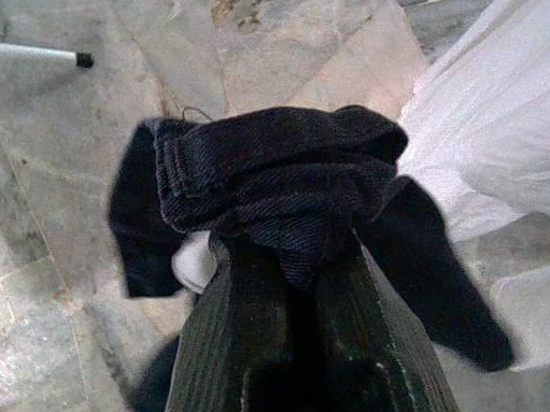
**Let me know the depth of the spot at pixel x=203, y=148.**
approx. 8cm

**What's the camera's distance to the spot at pixel x=51, y=264?**
approx. 70cm

**Is the spot at pixel x=322, y=128 nearer than 4.3cm to the camera or not? Return a boolean.**
false

**Estimate the camera's range to the spot at pixel x=163, y=153.**
approx. 8cm

**Tell me whether the spot at pixel x=87, y=393 is closer to the camera than the spot at pixel x=327, y=265. Return a boolean.**
false

**How much distance separates the camera from the spot at pixel x=137, y=2?**
approx. 90cm

**Distance, the spot at pixel x=327, y=265 to the spot at pixel x=51, y=264?**
approx. 73cm

**Not the pixel distance, the real one: how far is the spot at pixel x=322, y=128 from the spot at pixel x=137, y=2?**
approx. 96cm

